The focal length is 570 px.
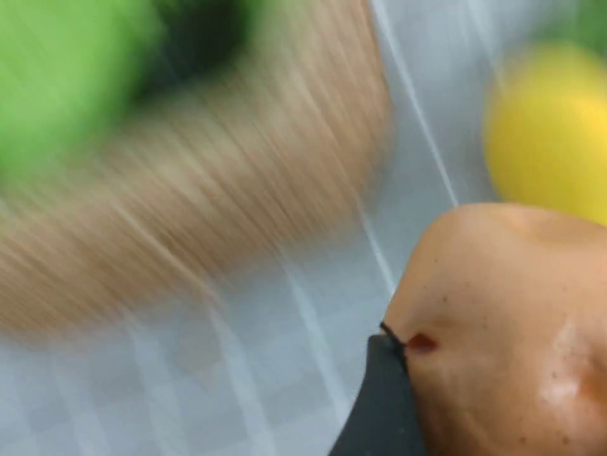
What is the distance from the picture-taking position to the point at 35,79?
1.025ft

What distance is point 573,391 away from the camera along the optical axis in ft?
0.274

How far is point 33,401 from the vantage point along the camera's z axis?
374 mm

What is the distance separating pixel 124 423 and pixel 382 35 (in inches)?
11.80

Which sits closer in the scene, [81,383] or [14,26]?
[14,26]

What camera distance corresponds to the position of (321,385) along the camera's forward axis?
0.335 meters

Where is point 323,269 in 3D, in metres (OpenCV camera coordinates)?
(0.012, 0.026, 0.353)

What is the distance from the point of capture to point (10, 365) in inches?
15.16

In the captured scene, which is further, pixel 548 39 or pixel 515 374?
pixel 548 39

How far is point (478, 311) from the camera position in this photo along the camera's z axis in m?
0.093

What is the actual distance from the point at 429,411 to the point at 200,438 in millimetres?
284

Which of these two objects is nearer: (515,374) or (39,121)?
(515,374)

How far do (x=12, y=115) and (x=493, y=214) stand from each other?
0.290m

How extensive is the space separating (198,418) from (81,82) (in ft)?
0.670

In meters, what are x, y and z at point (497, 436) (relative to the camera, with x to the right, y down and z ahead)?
(0.029, 0.031, 0.083)

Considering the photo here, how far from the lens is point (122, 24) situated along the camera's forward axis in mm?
312

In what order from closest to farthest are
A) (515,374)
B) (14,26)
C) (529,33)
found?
(515,374), (14,26), (529,33)

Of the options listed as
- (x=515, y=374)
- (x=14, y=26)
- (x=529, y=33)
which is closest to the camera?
(x=515, y=374)

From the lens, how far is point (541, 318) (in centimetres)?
8.7

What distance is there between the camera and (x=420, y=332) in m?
0.100

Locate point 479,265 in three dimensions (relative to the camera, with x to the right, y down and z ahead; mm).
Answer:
(31, 6, 98)

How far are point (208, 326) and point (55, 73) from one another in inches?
6.60
